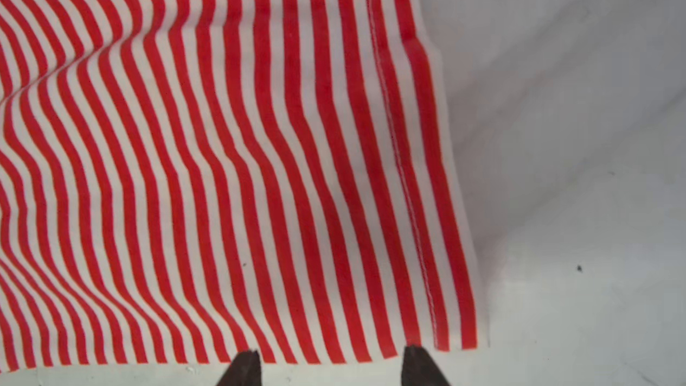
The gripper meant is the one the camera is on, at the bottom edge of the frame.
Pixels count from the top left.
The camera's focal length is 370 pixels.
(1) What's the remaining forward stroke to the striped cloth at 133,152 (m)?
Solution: 0.068 m
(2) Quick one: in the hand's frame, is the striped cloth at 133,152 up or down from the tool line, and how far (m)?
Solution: 0.025 m up
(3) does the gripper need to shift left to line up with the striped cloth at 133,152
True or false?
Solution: true
